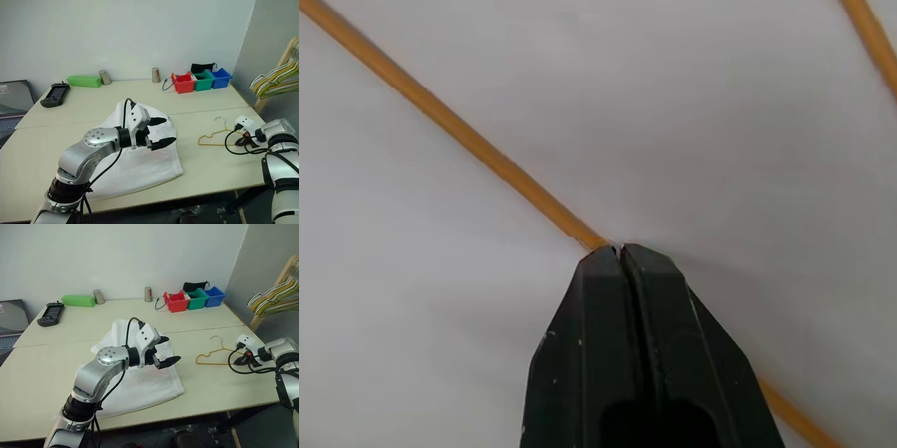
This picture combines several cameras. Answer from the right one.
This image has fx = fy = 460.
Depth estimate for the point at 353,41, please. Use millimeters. 91 mm
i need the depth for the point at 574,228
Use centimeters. 10.0 cm
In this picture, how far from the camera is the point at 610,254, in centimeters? 8.4 cm
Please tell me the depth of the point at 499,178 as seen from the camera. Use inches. 3.9 in
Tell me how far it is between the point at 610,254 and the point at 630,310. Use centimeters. 1.3 cm
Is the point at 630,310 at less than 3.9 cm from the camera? no
